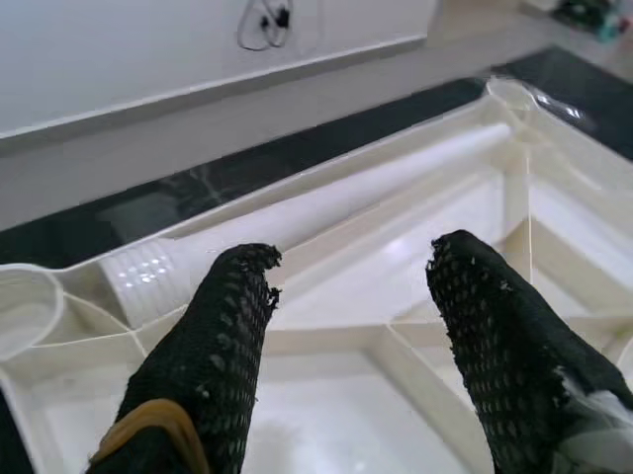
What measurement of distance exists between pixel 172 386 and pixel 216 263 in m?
0.032

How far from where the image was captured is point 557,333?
6.2cm

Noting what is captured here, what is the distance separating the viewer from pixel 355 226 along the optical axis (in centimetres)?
26.1

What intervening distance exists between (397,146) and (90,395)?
240 millimetres

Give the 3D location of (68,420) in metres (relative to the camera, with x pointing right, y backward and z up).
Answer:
(-0.095, -0.158, -0.073)

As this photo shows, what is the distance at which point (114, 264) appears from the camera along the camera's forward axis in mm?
189

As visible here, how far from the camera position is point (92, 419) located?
6.28 inches

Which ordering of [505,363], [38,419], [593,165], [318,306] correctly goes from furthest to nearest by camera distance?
[593,165]
[318,306]
[38,419]
[505,363]

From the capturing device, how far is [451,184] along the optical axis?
11.67 inches

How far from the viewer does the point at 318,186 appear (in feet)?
0.857

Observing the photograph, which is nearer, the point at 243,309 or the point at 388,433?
the point at 243,309

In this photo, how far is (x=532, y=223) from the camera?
0.270 metres

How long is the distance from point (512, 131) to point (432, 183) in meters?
0.108

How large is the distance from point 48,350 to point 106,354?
2.2cm

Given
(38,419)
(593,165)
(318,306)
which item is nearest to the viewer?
(38,419)

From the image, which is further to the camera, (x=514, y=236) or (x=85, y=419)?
(x=514, y=236)

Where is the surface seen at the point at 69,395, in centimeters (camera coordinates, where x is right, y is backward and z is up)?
(-9.8, -16.3, -6.5)

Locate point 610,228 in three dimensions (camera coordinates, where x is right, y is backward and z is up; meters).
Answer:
(0.233, -0.305, 0.006)

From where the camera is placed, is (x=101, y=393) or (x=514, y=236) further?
(x=514, y=236)

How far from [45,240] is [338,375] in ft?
0.620

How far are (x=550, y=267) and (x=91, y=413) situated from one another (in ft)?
0.876

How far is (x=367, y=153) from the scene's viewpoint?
0.921 feet

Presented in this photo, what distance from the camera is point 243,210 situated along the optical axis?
0.781 feet
